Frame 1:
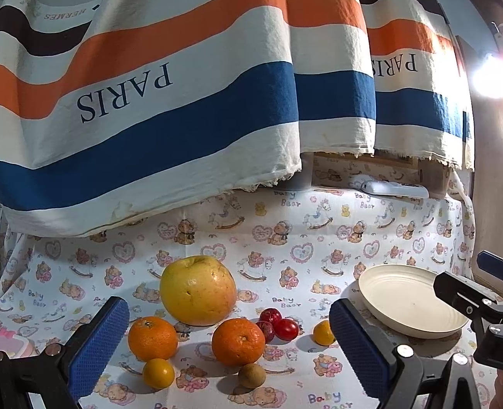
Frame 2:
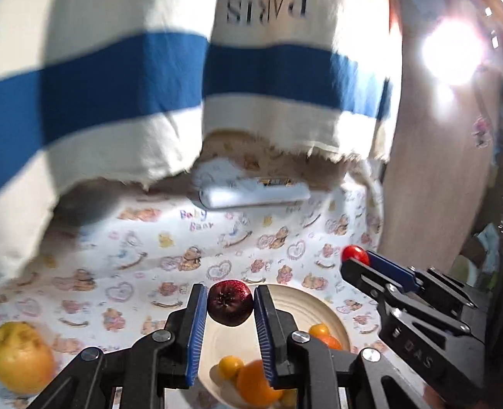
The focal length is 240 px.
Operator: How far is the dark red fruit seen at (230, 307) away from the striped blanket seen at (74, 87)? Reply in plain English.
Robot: Roughly 185 mm.
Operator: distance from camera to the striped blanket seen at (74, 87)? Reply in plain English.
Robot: 123 mm.
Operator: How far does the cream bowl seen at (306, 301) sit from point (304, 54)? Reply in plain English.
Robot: Roughly 307 mm in a straight line.
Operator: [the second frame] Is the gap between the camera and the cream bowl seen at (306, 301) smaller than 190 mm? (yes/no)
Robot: No
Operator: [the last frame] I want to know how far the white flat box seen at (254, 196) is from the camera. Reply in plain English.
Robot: I'd estimate 276 mm.
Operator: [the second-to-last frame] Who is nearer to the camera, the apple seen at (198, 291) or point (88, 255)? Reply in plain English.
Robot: Looks like the apple seen at (198, 291).
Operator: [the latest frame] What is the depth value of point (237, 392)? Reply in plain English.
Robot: About 186 mm from the camera.
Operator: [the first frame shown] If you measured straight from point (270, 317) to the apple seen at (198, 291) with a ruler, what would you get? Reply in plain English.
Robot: Close to 88 mm.
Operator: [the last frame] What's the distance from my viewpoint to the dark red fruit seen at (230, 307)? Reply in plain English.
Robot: 111 mm or so.
